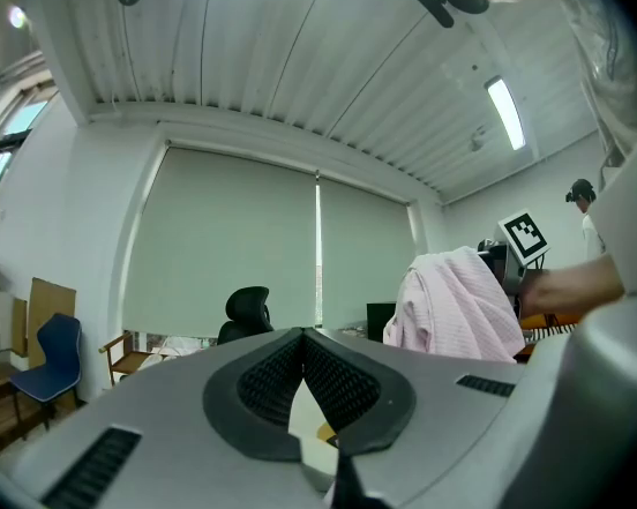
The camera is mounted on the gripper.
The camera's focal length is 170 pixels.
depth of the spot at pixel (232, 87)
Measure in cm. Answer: around 113.1 centimeters
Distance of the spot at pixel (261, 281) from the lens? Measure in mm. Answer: around 1532 millimeters
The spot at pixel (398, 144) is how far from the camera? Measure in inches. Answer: around 79.8 inches
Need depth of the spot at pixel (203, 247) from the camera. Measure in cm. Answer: around 133.9 centimeters
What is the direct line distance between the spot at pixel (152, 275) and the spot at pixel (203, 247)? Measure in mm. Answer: around 506 millimeters
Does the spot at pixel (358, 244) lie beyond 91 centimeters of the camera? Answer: yep
